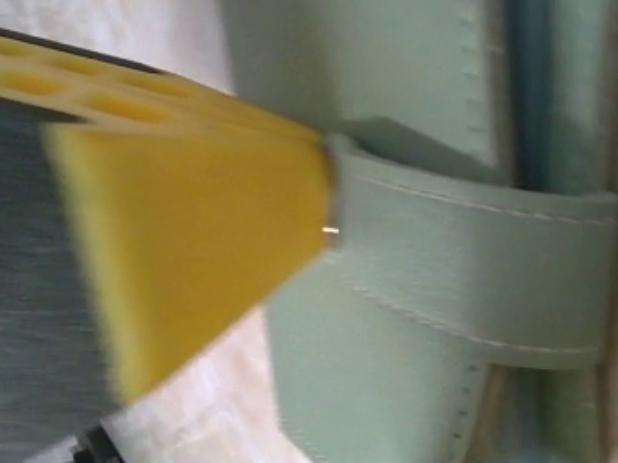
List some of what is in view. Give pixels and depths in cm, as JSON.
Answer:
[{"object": "pale blue strip", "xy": [514, 0], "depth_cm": 8.5}]

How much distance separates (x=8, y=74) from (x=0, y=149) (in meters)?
0.021

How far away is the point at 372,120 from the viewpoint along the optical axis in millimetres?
102

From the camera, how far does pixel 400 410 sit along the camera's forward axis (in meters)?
0.108

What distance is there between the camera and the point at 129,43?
9.28 inches

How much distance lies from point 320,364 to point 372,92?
5.4 cm

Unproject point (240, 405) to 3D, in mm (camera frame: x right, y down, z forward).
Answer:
(-21, 54, 230)

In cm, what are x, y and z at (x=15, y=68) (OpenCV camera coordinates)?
(-3.7, -2.1, 10.0)

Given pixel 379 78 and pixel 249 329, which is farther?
pixel 249 329

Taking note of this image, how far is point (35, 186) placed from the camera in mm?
83

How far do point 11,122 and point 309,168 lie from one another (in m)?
0.038

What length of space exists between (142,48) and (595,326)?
0.176 m

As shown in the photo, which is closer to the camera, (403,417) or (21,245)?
(21,245)

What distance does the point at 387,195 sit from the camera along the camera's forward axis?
0.094 m

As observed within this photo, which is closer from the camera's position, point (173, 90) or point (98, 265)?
point (98, 265)

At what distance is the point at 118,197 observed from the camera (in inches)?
3.33

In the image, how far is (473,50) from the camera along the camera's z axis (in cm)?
8.2

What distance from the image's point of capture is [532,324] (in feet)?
0.276
